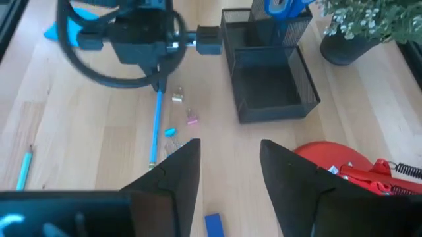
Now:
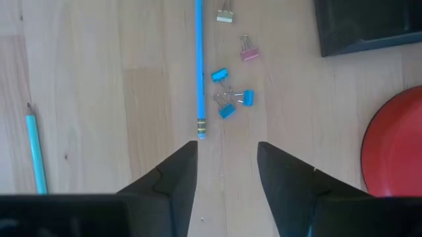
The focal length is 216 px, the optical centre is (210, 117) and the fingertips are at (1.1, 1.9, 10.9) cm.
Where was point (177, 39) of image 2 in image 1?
[145, 110]
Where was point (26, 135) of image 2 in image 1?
[18, 168]
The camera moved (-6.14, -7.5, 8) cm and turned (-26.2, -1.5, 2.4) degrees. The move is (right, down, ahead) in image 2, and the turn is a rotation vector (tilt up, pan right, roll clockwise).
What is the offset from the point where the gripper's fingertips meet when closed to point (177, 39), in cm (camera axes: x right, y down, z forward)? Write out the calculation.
In image 1: (145, 110)
Lens distortion: small
Corrected for the turn = (145, 110) rotated by (26.2, 1.5, -2.4) degrees = (141, 6)
Disparity in x = 141 - 177 = -36 px
Pixels from centre = 141 - 210 = -69 px
Depth = (focal length * move right - pixels from centre * move ahead) / disparity = (216 * (-6.14) - (-69) * 8) / (-36) = (-1326.24 - (-552)) / (-36) = -774.24 / (-36) = 21.5 cm
Right of the camera = (x - centre x) * depth / focal length = (177 - 210) * 21.5 / 216 = -3.3 cm
Down from the camera = (y - centre y) * depth / focal length = (39 - 117) * 21.5 / 216 = -7.8 cm
From the fingertips = (right, down, depth) - fingertips = (-3.3, -7.8, 21.5) - (1.1, 1.9, 10.9) = (-4.4, -9.7, 10.6) cm
Would closing now pinch that exact spot? no
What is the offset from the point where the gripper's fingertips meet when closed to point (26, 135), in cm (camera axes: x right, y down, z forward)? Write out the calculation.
In image 1: (18, 168)
Lens distortion: small
Corrected for the turn = (18, 168) rotated by (26.2, 1.5, -2.4) degrees = (30, 75)
Disparity in y = 75 - 135 = -60 px
Pixels from centre = 75 - 117 = -42 px
Depth = (focal length * move down - pixels from centre * move ahead) / disparity = (216 * (-7.5) - (-42) * 8) / (-60) = (-1620 - (-336)) / (-60) = -1284 / (-60) = 21.4 cm
Right of the camera ~ -18.5 cm
Down from the camera ~ 1.8 cm
From the fingertips = (right, down, depth) - fingertips = (-18.5, 1.8, 21.4) - (1.1, 1.9, 10.9) = (-19.6, -0.1, 10.5) cm
Would closing now pinch that exact spot? no
